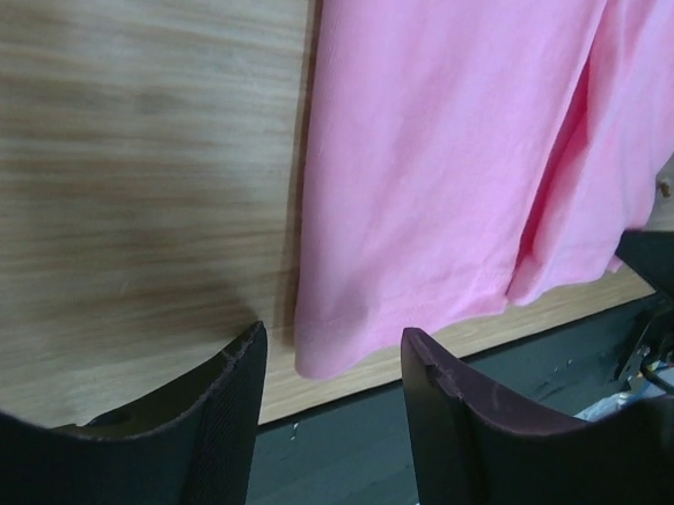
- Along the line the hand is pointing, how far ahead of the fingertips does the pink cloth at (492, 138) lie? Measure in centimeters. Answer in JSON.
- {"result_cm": 6.4}
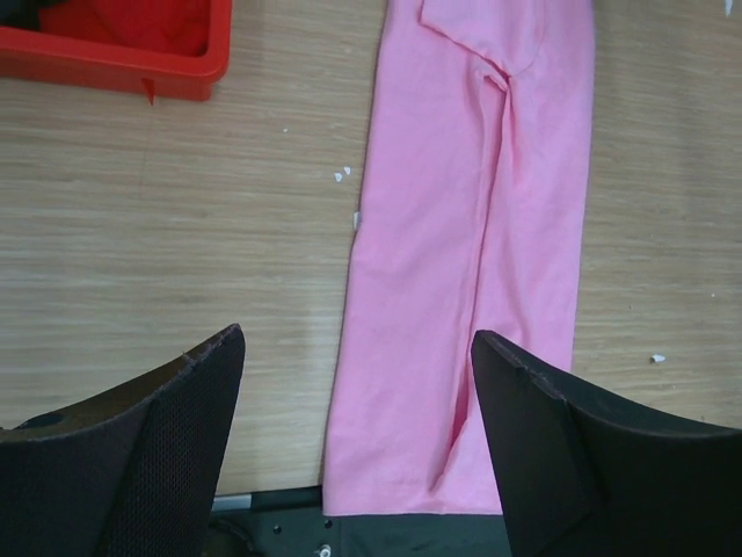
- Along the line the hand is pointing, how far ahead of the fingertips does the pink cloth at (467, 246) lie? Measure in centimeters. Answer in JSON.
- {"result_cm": 21.3}
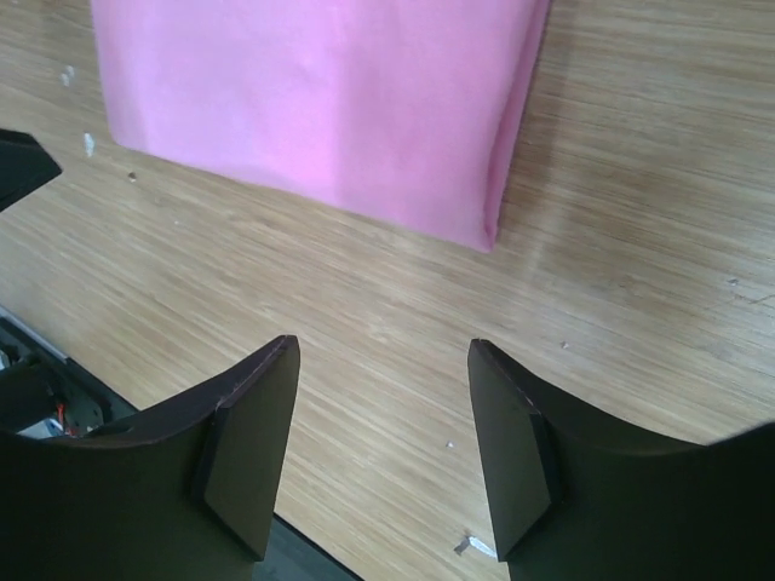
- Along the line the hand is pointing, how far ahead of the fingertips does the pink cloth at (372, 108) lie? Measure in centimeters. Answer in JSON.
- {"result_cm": 7.1}
